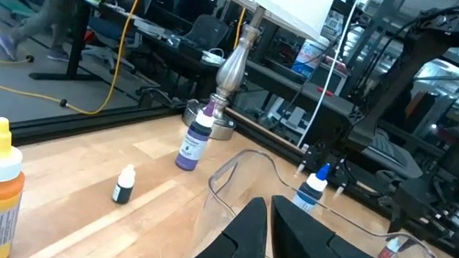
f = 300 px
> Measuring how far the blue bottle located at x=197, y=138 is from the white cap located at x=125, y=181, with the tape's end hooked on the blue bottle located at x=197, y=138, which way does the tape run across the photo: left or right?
left
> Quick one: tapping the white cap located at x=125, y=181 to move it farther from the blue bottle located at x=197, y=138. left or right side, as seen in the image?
right
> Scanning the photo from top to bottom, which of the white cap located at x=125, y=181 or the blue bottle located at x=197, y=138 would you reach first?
the blue bottle
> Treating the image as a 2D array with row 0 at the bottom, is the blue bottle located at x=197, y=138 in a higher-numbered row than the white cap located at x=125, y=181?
yes
